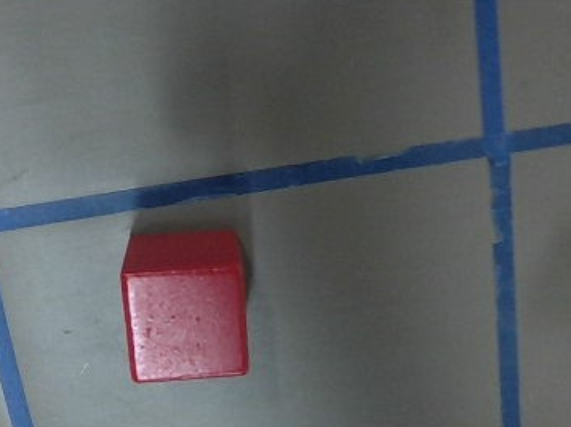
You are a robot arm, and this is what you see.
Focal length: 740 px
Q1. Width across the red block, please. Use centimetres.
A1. Maybe 4.7 cm.

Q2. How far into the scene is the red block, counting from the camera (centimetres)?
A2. It's roughly 28.7 cm from the lens.

